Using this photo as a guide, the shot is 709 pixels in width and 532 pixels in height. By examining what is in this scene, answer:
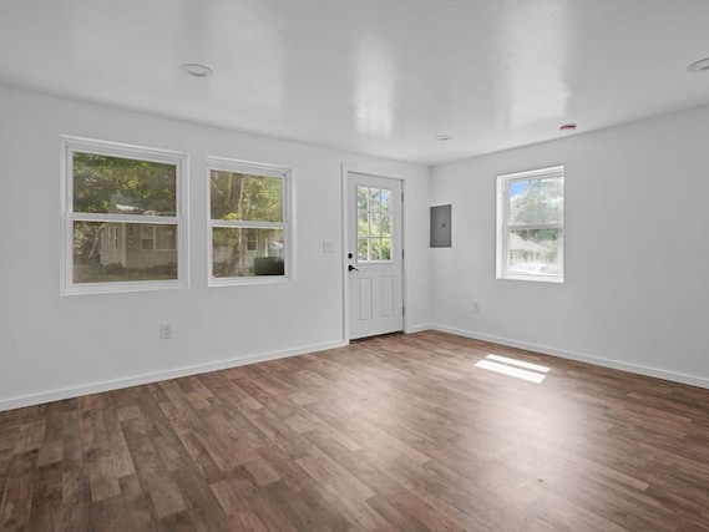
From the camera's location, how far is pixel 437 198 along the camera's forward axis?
5738mm

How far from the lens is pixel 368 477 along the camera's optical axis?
211cm

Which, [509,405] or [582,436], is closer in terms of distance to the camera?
[582,436]

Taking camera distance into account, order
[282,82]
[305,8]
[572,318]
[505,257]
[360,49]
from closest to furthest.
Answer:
[305,8] < [360,49] < [282,82] < [572,318] < [505,257]

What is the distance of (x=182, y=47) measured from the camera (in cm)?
243

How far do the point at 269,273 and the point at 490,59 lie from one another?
2.97m

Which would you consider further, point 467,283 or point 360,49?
point 467,283

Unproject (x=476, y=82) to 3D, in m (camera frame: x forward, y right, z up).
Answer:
(2.89, 0.87, 1.31)

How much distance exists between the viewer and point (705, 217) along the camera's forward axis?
331cm

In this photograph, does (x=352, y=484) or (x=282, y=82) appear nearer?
(x=352, y=484)

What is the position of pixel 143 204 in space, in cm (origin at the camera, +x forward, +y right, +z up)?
(372, -188, 55)

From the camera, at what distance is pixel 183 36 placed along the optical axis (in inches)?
90.9

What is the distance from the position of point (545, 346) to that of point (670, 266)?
58.4 inches

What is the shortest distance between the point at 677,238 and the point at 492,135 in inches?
75.2

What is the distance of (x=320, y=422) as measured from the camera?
9.15 feet

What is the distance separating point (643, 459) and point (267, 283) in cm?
341

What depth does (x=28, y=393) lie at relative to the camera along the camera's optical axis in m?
3.16

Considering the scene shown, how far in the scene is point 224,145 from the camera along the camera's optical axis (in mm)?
4051

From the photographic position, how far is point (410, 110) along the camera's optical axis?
3.46 meters

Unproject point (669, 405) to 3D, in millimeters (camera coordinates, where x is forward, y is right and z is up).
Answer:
(2976, 2351, -1040)

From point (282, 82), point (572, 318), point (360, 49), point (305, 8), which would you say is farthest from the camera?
point (572, 318)

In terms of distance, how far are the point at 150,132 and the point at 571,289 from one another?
4.36m

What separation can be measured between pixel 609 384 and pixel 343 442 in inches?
97.0
